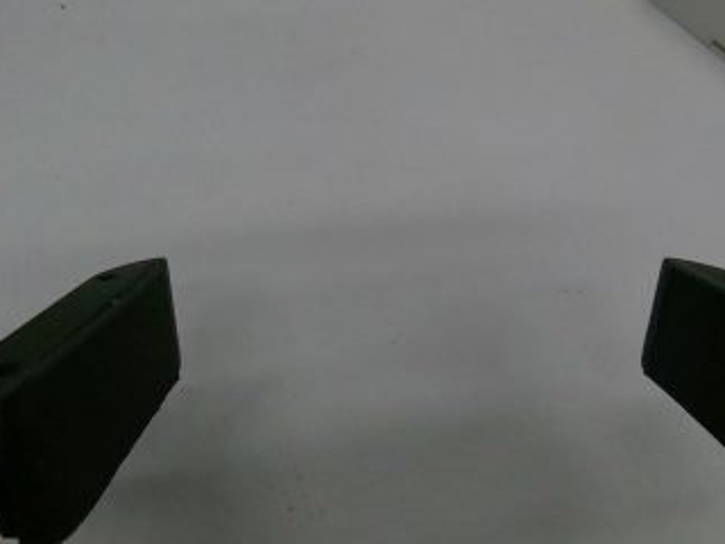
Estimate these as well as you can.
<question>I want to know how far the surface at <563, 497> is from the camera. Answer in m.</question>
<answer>Somewhere near 0.104 m.</answer>
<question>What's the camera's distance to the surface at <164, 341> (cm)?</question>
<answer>Approximately 8.5 cm.</answer>
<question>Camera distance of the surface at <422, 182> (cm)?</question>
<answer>About 14.3 cm.</answer>
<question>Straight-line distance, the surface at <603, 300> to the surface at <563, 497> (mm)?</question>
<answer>They're about 52 mm apart.</answer>
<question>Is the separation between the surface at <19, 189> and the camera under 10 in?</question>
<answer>yes</answer>
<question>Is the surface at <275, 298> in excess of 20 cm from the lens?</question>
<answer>no</answer>
